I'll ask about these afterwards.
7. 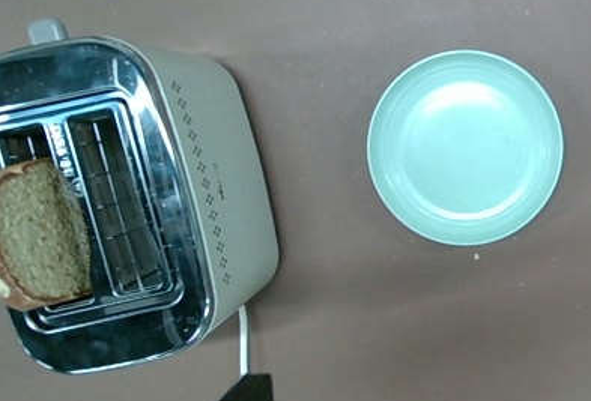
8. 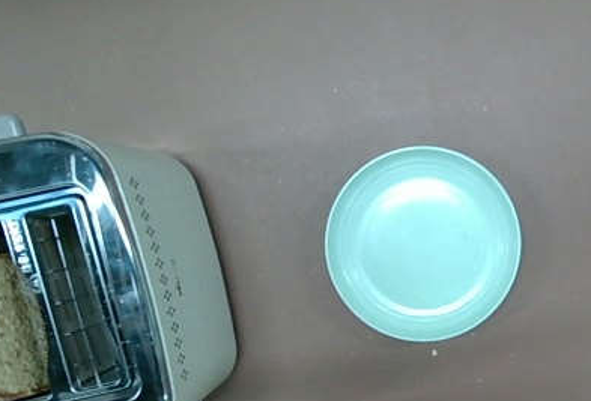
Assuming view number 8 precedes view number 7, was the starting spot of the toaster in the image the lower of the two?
yes
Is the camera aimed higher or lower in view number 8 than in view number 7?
higher
